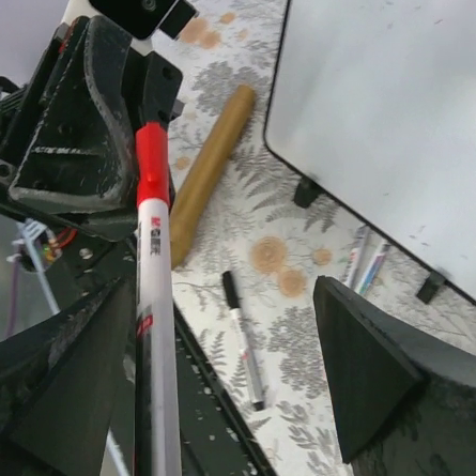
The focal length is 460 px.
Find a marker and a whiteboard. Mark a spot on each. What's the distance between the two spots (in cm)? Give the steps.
Marker: at (252, 378), depth ≈ 44.0 cm
Whiteboard: at (471, 110), depth ≈ 31.5 cm
Offset in the image plane ≈ 26.5 cm
Depth offset = 44.0 - 31.5 = 12.5 cm
Total distance = √(offset in the image plane² + depth offset²) = √(26.5² + 12.5²) = 29.3 cm
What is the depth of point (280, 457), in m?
0.41
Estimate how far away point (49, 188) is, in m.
0.21
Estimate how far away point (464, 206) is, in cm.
34.4
